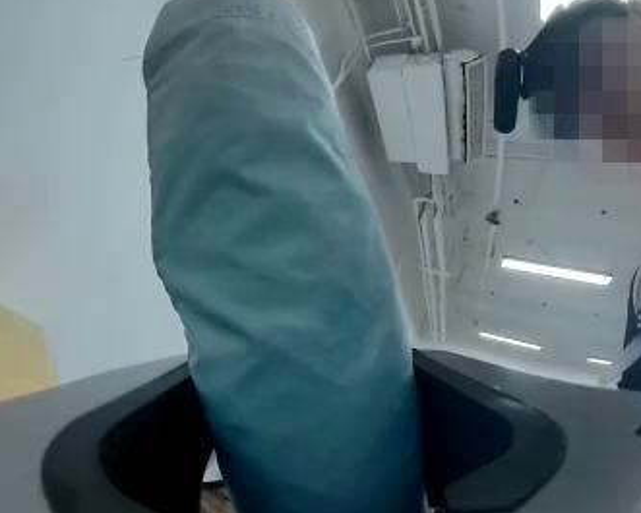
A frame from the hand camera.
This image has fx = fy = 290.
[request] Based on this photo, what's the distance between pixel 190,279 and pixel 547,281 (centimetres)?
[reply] That's roughly 543.8 centimetres.
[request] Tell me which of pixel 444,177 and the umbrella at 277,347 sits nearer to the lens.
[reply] The umbrella at 277,347 is nearer.
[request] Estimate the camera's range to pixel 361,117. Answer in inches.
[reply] About 86.7 inches.
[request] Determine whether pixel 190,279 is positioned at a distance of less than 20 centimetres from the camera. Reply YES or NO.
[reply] YES
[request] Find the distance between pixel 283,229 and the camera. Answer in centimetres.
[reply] Maybe 9.1 centimetres.
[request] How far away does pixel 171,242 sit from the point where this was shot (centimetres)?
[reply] 9.6 centimetres from the camera.
